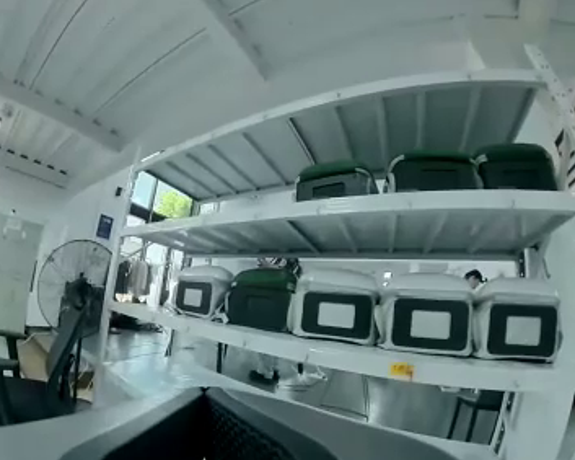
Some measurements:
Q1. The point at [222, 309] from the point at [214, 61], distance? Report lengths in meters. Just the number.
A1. 1.8

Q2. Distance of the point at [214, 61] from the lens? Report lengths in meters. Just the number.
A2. 1.7

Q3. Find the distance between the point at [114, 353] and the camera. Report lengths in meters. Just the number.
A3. 2.3

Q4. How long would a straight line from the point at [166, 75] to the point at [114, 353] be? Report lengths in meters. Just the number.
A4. 3.2

